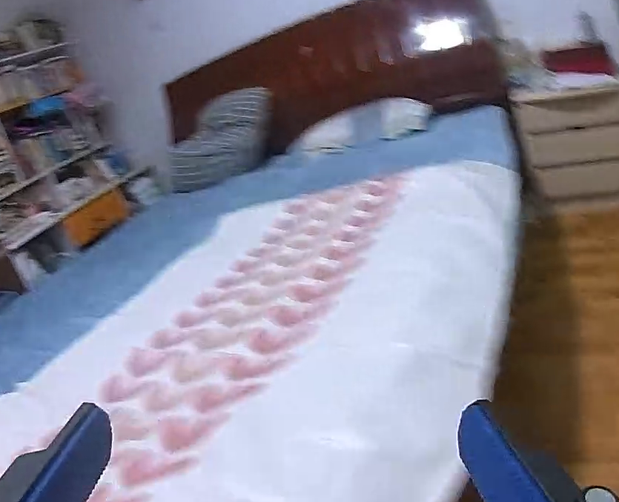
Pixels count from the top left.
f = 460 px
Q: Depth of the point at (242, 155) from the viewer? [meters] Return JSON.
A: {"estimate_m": 2.21}
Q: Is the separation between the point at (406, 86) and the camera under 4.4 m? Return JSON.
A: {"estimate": true}
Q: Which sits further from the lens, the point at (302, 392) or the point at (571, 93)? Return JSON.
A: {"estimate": "point at (571, 93)"}
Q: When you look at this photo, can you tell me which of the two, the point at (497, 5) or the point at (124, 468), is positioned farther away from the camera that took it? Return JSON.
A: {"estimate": "point at (497, 5)"}
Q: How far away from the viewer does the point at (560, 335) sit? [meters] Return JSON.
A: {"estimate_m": 1.14}
